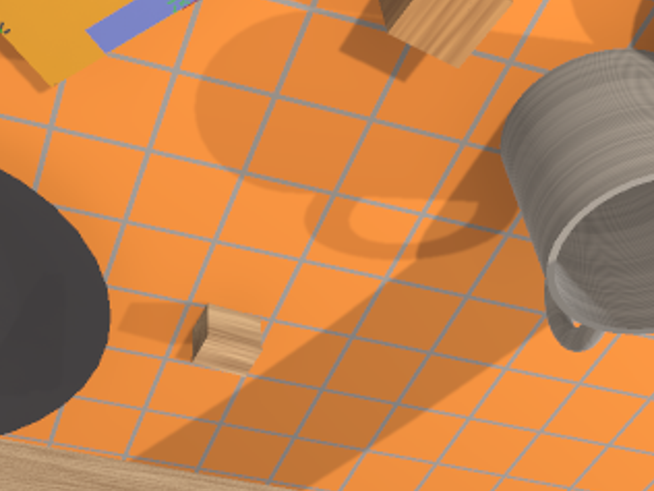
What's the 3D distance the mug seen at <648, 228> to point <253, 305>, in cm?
18.4 cm.
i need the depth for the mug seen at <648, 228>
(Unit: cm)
46.4 cm.
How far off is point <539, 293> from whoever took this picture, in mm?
524 mm.
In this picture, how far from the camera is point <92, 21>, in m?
0.374 m.
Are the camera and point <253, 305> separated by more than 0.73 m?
No.
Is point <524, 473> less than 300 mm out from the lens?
No.
